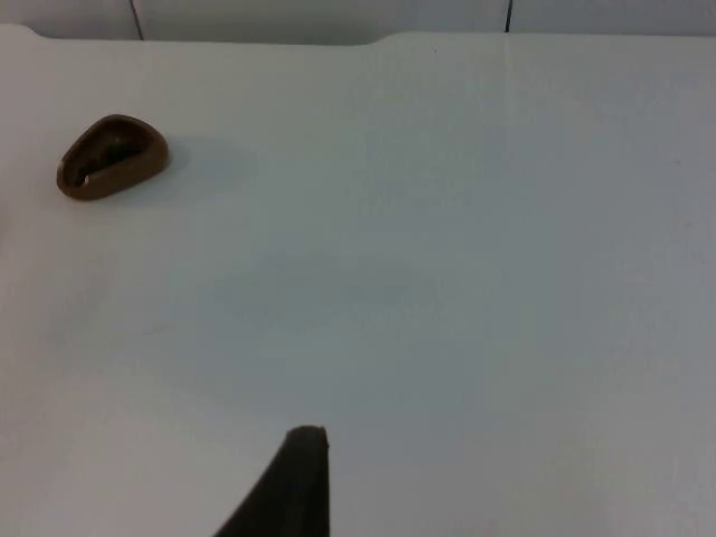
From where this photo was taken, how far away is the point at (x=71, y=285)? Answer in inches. 20.0 inches, roughly.
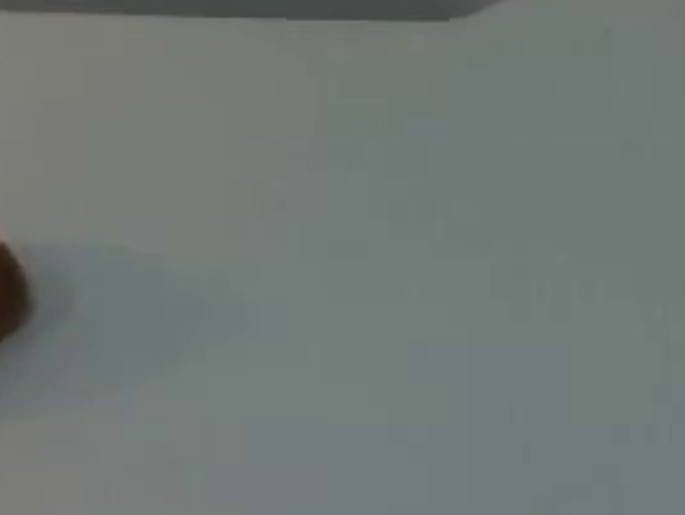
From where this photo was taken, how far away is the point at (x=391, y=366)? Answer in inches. 23.3 inches, roughly.
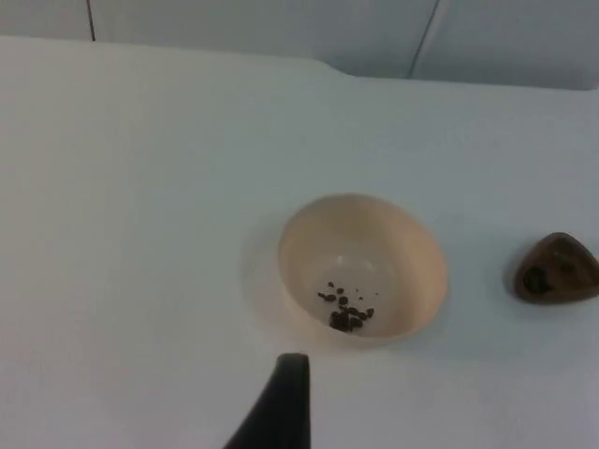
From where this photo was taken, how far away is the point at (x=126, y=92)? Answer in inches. 25.3 inches, roughly.
